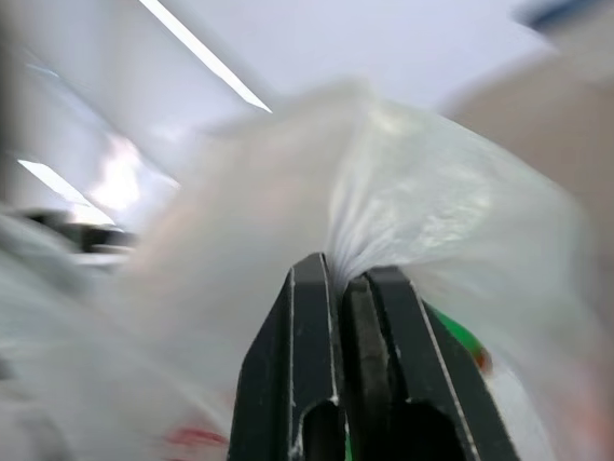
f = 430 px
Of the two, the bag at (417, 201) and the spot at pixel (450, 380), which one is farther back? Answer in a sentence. Measured from the camera, the farther of the bag at (417, 201) and the spot at pixel (450, 380) is the bag at (417, 201).
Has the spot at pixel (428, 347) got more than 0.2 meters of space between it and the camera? no
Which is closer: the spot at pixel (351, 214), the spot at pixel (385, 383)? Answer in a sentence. Between the spot at pixel (385, 383) and the spot at pixel (351, 214), the nearer to the camera turns out to be the spot at pixel (385, 383).
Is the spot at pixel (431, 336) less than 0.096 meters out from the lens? yes
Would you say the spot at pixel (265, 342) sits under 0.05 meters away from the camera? no
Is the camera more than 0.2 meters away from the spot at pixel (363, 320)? no
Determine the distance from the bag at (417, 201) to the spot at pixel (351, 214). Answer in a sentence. From the bag at (417, 201) to the spot at pixel (351, 214) it is 0.028 meters.
